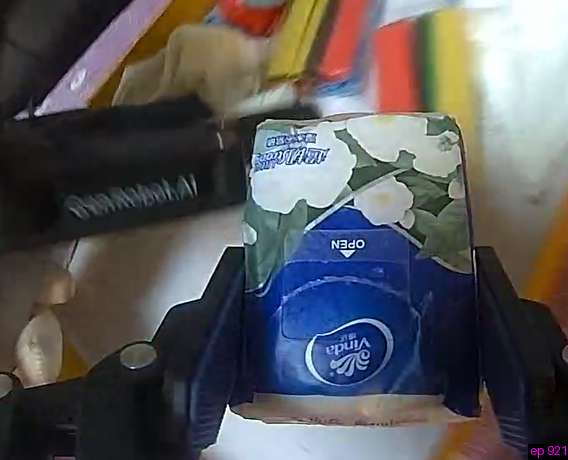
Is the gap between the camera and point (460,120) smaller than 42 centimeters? Yes.
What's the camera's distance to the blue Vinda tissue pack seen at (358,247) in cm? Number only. 10.9
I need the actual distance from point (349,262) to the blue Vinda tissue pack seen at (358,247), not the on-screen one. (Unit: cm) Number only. 0.4
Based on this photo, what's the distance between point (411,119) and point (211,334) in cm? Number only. 7.0
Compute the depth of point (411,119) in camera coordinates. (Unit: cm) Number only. 11.9
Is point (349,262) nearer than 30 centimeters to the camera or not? Yes.
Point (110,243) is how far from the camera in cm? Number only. 26.2
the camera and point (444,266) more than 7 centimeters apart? Yes.
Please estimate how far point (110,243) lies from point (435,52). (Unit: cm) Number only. 18.8
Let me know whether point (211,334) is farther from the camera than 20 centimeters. No.
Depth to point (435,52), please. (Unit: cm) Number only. 18.9
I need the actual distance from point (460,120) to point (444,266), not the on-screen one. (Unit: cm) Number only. 9.1
